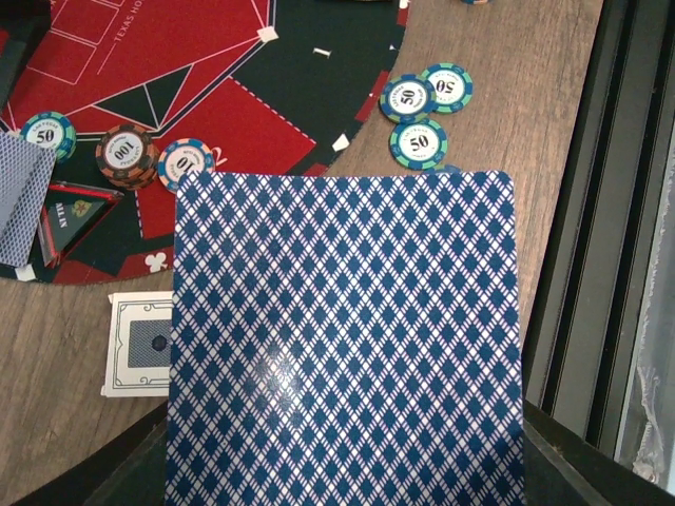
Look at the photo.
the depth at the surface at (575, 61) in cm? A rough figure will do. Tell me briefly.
Approximately 30 cm.
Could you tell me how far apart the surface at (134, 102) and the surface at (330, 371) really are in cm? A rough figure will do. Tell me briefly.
Just about 31 cm.
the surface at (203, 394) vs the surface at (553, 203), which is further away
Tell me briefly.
It would be the surface at (553, 203).
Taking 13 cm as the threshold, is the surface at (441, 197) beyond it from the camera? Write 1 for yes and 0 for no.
0
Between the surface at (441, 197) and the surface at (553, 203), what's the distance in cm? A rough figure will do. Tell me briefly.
Around 24 cm, point to point.
